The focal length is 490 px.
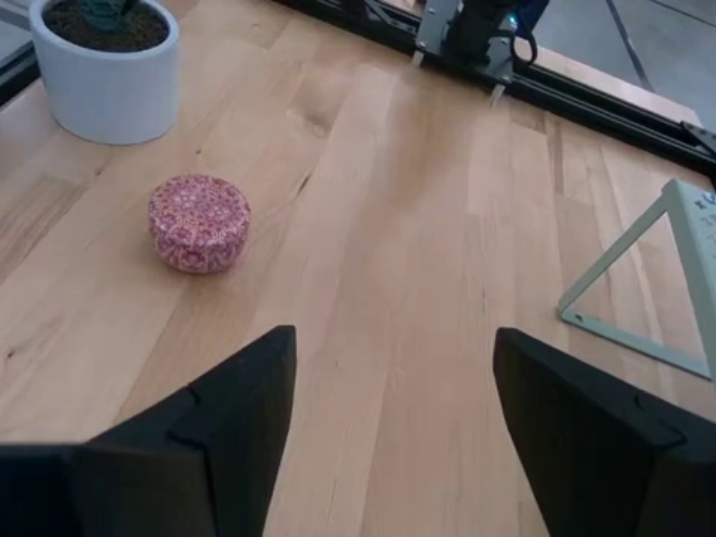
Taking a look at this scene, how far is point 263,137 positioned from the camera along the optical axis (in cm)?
42.0

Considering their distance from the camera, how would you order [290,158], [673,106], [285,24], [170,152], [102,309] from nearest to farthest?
[102,309], [170,152], [290,158], [285,24], [673,106]

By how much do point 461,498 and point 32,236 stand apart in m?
0.306

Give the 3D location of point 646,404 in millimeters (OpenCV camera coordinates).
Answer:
(42, 20, 70)

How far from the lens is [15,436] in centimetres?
23.4

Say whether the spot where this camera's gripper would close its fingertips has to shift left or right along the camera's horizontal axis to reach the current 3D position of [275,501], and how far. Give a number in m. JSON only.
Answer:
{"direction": "left", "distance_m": 0.053}

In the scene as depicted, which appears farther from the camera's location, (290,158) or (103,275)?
(290,158)

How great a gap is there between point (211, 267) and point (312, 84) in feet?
0.869

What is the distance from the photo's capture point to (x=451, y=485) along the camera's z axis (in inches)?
11.17

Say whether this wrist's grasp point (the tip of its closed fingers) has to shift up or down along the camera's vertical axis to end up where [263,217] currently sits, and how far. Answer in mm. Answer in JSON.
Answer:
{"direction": "up", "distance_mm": 57}

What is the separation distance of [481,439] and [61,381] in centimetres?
24.6

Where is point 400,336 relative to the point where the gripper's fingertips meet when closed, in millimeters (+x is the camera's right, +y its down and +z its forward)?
(19, 29, 228)

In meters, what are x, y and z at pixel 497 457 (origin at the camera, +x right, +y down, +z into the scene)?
(0.087, 0.118, 0.304)

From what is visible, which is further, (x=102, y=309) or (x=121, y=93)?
(x=121, y=93)

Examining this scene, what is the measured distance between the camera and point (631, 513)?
2.46 inches

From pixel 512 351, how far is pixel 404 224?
0.315 meters

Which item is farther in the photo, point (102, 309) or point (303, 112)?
point (303, 112)

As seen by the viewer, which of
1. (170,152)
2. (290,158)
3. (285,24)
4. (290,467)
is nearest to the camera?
(290,467)

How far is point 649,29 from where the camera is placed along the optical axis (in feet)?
11.997

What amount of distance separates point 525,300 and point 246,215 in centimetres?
23.1

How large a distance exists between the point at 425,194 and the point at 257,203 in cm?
15.4

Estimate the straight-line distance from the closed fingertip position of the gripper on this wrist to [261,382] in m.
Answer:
0.040

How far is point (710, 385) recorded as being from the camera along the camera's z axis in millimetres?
398

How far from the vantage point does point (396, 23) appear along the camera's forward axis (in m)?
0.580

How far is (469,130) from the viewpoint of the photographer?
20.67 inches

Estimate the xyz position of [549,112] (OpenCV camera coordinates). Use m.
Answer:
(0.240, -0.196, 0.605)

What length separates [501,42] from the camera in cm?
60.2
